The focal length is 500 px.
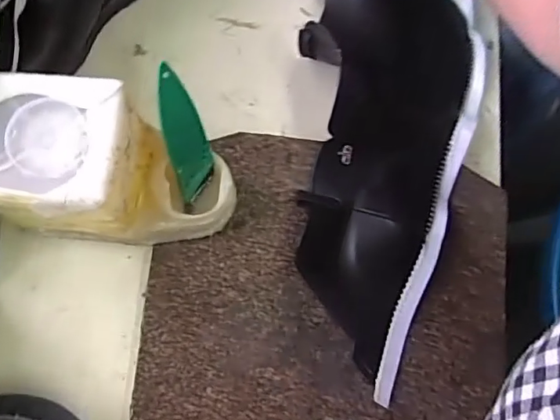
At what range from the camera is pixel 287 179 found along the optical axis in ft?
1.678

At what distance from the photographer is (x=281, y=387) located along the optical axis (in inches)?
18.03

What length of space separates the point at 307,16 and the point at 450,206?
10.15 inches

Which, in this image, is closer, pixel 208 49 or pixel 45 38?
pixel 45 38

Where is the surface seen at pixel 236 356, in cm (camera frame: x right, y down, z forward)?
(-4.1, 13.7, 45.8)

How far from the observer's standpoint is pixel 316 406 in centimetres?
45.9

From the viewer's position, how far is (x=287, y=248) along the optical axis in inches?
19.42

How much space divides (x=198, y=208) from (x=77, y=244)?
129 millimetres

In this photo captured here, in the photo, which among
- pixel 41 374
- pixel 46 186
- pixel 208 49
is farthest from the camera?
pixel 208 49

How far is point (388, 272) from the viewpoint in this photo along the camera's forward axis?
49.5cm

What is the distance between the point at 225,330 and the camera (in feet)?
1.514

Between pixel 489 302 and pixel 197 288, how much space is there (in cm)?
28.4

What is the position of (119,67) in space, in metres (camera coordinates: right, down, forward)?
(-0.174, -0.153, 0.535)

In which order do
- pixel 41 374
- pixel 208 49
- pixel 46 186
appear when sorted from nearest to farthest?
pixel 46 186
pixel 41 374
pixel 208 49

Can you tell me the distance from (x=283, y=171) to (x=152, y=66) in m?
0.185

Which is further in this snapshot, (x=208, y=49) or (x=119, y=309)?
(x=208, y=49)

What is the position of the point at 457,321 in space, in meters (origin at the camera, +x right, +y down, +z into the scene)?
(0.168, 0.109, 0.506)

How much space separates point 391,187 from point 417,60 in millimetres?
160

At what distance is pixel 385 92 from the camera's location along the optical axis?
564mm

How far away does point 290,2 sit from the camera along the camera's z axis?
585 mm

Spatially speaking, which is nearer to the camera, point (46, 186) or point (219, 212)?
point (46, 186)

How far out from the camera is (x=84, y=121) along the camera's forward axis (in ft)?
1.230

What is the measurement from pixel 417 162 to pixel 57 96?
1.145ft
